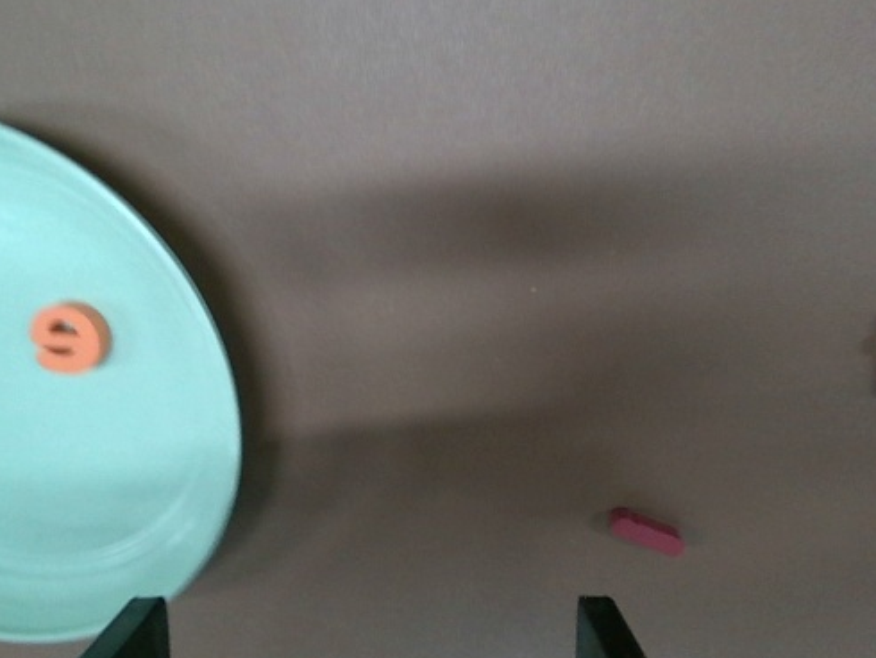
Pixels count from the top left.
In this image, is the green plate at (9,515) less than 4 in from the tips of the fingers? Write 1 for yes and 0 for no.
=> 0
